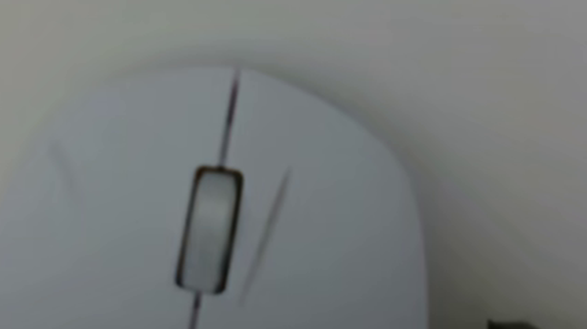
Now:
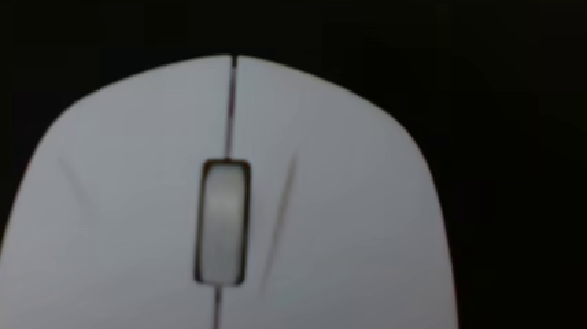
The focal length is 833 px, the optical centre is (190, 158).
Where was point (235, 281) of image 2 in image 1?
moved
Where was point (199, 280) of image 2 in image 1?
moved
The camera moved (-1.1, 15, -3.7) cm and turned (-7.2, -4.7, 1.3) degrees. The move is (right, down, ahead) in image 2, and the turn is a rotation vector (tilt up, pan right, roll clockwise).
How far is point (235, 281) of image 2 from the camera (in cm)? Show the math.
Match in image 1: it moved, so can't triangulate
Depth by eye ≈ 11.5 cm
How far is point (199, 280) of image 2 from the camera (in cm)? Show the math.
Match in image 1: it moved, so can't triangulate
Depth by eye ≈ 11.6 cm
